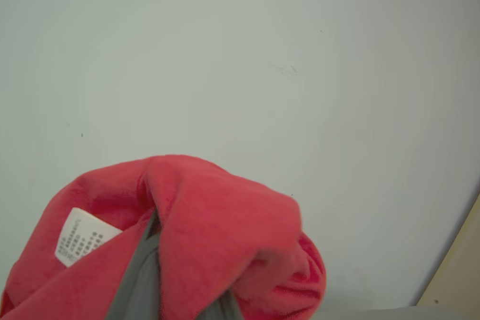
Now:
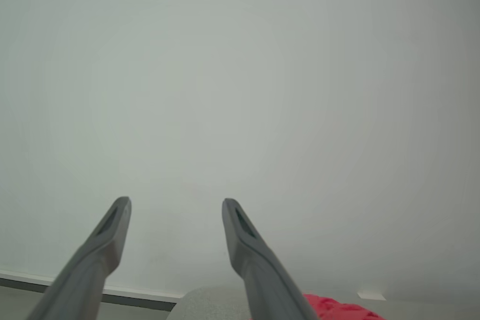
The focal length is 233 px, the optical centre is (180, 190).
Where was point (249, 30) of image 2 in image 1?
[148, 34]
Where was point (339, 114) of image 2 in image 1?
[236, 130]
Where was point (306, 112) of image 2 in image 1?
[206, 126]
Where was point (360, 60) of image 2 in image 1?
[253, 80]
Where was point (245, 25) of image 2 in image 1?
[145, 28]
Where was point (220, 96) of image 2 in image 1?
[118, 100]
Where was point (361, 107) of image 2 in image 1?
[256, 125]
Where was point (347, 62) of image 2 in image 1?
[242, 80]
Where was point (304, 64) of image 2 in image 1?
[203, 77]
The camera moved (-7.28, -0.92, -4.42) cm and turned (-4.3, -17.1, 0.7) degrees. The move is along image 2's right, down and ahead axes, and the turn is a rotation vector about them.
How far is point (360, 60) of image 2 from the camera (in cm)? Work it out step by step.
Match in image 1: (253, 80)
Lens distortion: too large to triangulate
Depth by eye ≈ 44.2 cm
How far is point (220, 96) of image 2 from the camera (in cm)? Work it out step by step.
Match in image 1: (118, 100)
Lens distortion: small
Corrected for the turn = (118, 100) rotated by (4.3, 17.1, -0.7) degrees = (187, 83)
Parallax in x = 187 - 220 = -33 px
Pixels from centre = 187 - 180 = 7 px
Depth = (focal length * move right - pixels from centre * move ahead) / parallax = (233 * (-7.28) - 7 * (-4.42)) / (-33) = (-1696.24 - (-30.94)) / (-33) = -1665.3 / (-33) = 50.5 cm
